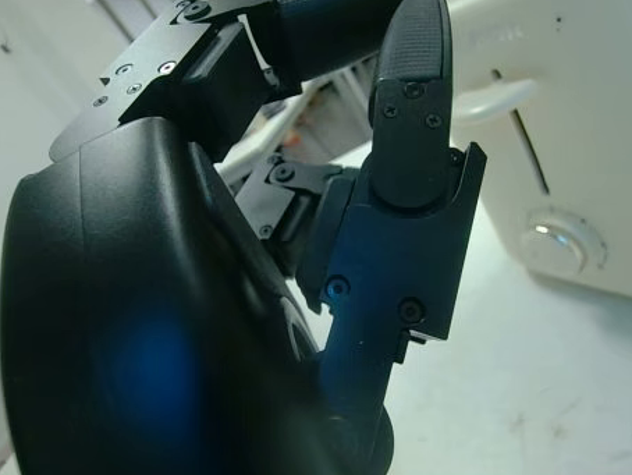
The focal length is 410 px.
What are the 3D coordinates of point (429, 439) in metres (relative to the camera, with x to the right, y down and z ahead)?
(0.061, 0.108, 0.223)

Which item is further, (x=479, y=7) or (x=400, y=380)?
(x=400, y=380)

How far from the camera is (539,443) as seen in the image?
189mm

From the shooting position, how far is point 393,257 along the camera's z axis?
7.7cm

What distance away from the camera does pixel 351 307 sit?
0.077m

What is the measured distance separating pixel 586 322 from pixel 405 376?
0.351ft

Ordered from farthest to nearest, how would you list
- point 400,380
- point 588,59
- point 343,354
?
1. point 400,380
2. point 588,59
3. point 343,354

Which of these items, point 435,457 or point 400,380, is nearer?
point 435,457

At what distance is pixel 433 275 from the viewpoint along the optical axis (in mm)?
76

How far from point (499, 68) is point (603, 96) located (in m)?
0.041

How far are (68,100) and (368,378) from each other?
2616 millimetres

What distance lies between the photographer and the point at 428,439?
0.223m

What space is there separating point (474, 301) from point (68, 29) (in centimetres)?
283.3

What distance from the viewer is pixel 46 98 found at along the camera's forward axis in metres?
2.092

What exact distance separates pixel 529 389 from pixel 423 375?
6.2 cm

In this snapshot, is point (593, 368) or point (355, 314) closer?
point (355, 314)

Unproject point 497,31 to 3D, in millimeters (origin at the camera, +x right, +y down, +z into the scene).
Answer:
(72, -82, 163)

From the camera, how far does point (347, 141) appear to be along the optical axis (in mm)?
2909

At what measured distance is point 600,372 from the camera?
7.75 inches

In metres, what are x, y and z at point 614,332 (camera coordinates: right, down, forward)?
(0.151, 0.048, 0.208)

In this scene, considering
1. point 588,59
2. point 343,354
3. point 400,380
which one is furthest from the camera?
point 400,380

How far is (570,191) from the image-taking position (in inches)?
7.38

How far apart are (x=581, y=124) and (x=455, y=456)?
0.539ft
